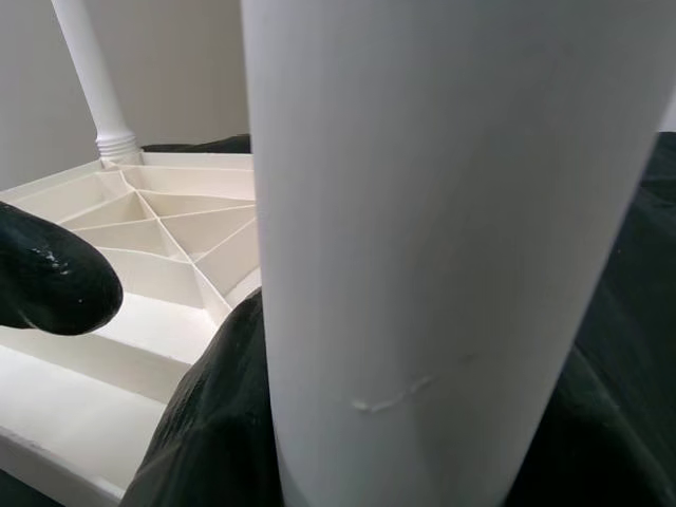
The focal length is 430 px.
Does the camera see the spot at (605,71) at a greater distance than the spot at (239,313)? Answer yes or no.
No
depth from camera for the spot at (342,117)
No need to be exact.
5 cm
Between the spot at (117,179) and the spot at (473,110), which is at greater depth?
The spot at (117,179)
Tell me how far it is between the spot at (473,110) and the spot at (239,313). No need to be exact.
5 cm
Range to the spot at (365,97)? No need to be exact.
5 cm
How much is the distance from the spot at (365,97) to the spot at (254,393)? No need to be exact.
4 cm
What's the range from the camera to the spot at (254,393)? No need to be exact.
6 cm
